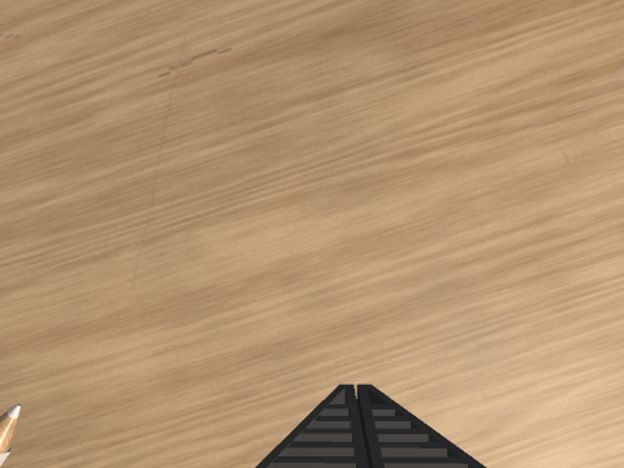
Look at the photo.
(1) How far from the camera would you say point (294, 345) is? I need it in meters. Reply in plain English.
Solution: 0.168 m or so.
(2) How far from the camera would you say point (430, 276) is? I need it in meters. Reply in plain English.
Solution: 0.166 m or so.
(3) How far from the camera would you say point (64, 173) is? I need it in meters. Reply in plain English.
Solution: 0.154 m or so.
(4) How far from the camera would you say point (148, 316) is? I need it in meters. Reply in plain English.
Solution: 0.164 m or so.
(5) How far from the camera would you say point (528, 420) is? I need it in meters. Reply in plain English.
Solution: 0.178 m or so.
